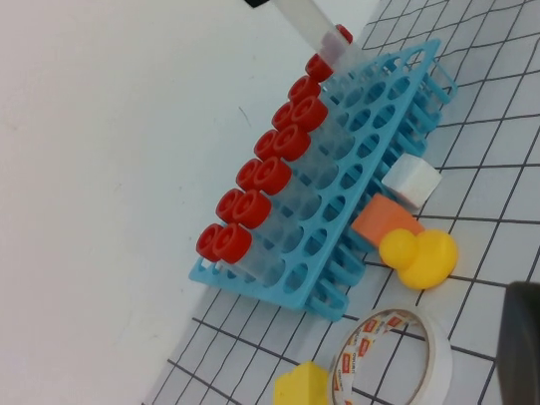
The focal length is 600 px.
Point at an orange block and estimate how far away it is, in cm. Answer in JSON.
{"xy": [382, 215], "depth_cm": 45.8}
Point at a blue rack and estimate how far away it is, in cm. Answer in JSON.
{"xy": [391, 98], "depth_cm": 54.1}
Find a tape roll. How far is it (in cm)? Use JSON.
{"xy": [378, 320], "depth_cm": 42.6}
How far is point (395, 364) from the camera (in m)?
0.408
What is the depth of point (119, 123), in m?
0.619
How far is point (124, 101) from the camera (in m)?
0.622
